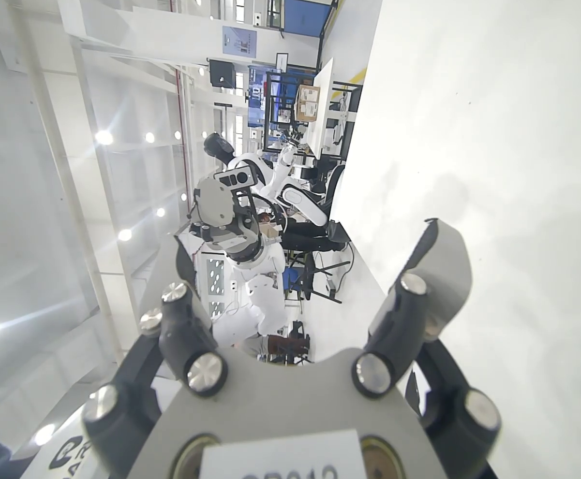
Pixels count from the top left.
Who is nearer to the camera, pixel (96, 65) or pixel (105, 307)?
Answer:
pixel (96, 65)
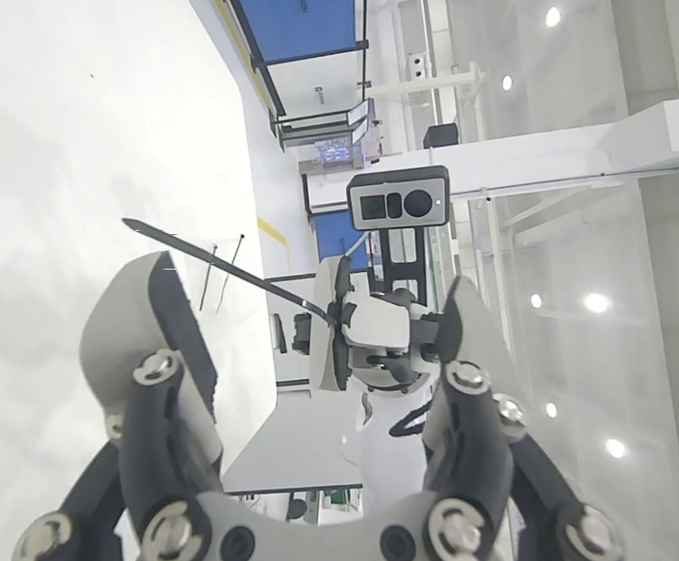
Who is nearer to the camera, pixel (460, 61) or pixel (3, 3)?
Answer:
pixel (3, 3)
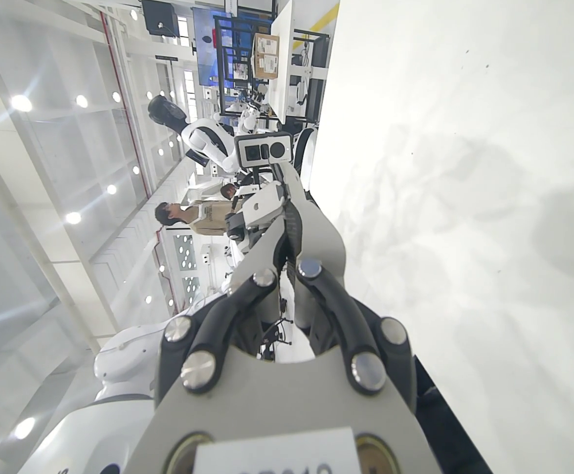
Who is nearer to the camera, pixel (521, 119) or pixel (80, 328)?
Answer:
pixel (521, 119)
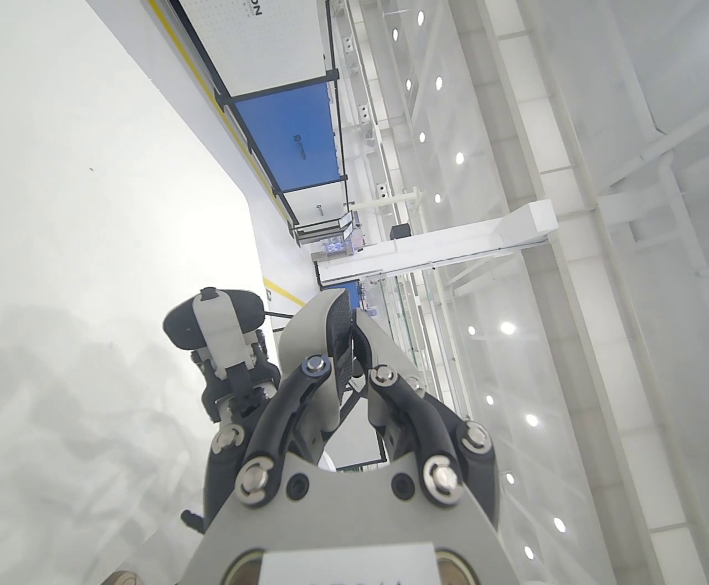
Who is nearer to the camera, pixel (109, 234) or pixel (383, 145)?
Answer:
pixel (109, 234)
